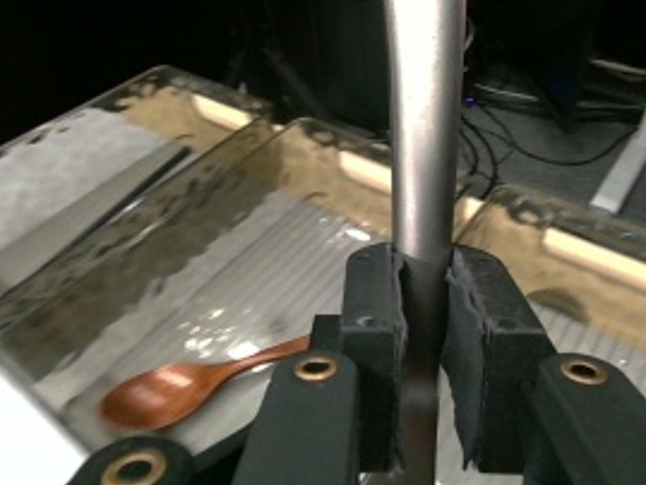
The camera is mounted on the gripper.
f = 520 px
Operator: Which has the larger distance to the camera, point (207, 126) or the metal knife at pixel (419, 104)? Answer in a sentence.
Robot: Point (207, 126) is more distant.
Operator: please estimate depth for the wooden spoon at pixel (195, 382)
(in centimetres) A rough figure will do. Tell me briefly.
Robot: 33 cm, roughly.
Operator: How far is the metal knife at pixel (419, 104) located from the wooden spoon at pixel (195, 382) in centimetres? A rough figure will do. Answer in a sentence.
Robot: I'd say 28 cm.
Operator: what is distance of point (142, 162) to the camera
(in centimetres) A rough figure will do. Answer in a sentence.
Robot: I'd say 53 cm.
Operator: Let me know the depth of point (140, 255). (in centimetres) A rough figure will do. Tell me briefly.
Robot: About 37 cm.
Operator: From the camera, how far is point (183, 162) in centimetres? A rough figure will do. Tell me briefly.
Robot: Somewhere near 52 cm.
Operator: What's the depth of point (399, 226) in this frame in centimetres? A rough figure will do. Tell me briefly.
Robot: Somewhere near 9 cm.
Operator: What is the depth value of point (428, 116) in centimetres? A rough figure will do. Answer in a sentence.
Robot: I'd say 8 cm.
